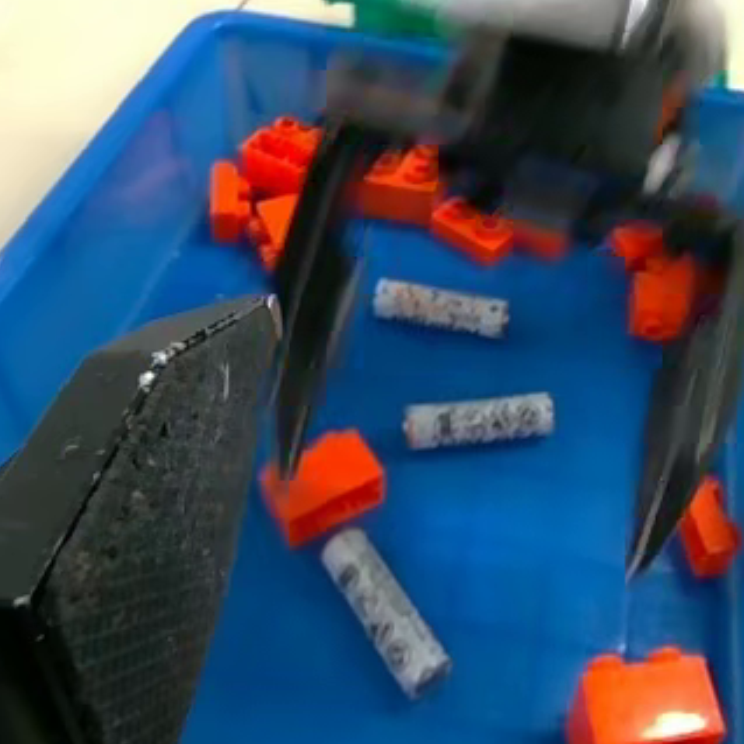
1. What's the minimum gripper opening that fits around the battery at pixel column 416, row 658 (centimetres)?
Somewhere near 1.4 centimetres.
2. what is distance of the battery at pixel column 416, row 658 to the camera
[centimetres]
23.1 centimetres.
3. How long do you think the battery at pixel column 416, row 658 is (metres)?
Roughly 0.046 metres.
